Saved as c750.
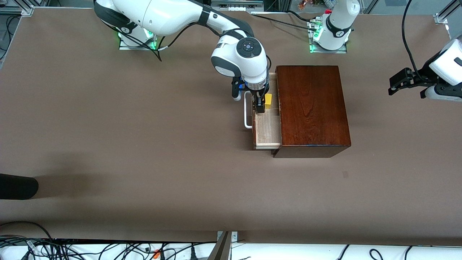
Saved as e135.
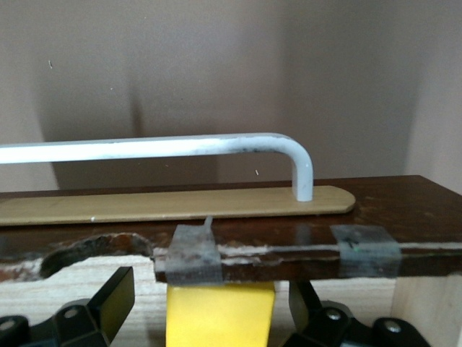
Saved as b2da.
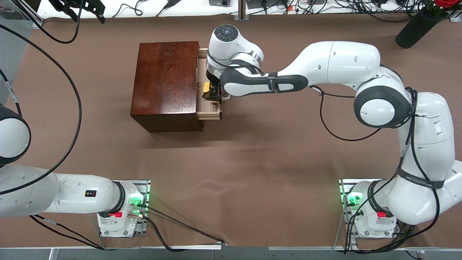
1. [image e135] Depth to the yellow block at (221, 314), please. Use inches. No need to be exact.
Around 5 inches.
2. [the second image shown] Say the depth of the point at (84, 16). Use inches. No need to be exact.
9 inches or so.
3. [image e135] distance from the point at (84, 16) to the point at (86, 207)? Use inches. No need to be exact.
Around 8 inches.
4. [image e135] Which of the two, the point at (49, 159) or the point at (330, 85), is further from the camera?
The point at (330, 85) is farther.
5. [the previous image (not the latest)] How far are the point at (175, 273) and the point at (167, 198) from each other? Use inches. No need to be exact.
I get 2 inches.
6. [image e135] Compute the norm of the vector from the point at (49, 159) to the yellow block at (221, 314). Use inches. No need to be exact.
I'd say 4 inches.
